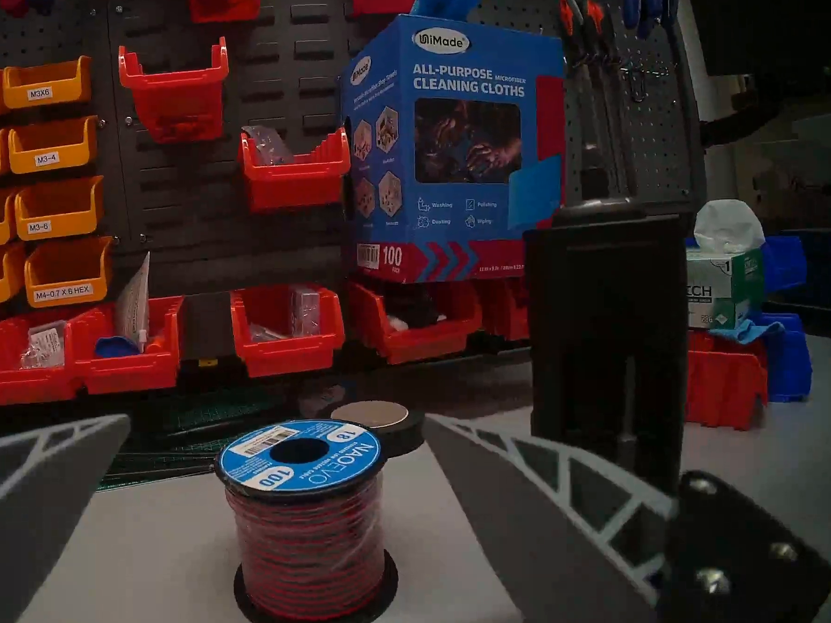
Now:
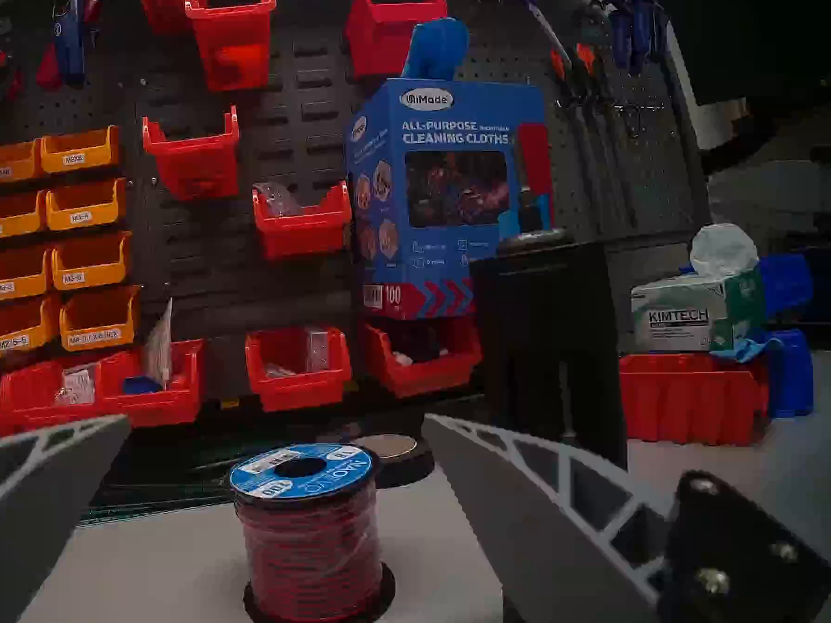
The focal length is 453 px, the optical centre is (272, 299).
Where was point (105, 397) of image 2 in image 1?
[77, 360]
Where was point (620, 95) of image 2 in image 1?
[626, 58]
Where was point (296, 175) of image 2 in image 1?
[285, 120]
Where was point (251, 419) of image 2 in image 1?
[226, 378]
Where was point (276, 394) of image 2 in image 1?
[263, 359]
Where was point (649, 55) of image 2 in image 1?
[661, 19]
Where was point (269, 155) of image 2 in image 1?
[256, 97]
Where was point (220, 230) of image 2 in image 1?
[201, 178]
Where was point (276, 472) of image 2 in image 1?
[272, 455]
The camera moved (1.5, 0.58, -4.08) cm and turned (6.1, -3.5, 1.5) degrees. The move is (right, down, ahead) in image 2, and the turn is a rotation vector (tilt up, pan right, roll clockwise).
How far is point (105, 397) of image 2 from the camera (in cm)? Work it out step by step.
In image 1: (77, 360)
Lens distortion: small
Without the rotation = (77, 360) rotated by (-6.1, 3.5, -1.5) degrees = (108, 413)
Disparity in y = 413 - 397 = 16 px
Pixels from centre = 413 - 299 = 114 px
Depth = (focal length * move down - pixels from centre * move ahead) / disparity = (453 * 0.58 - 114 * (-4.08)) / 16 = (262.74 - (-465.12)) / 16 = 727.86 / 16 = 45.5 cm
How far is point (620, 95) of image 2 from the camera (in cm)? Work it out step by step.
In image 1: (626, 58)
Lens distortion: too large to triangulate
Depth by eye ≈ 66.8 cm
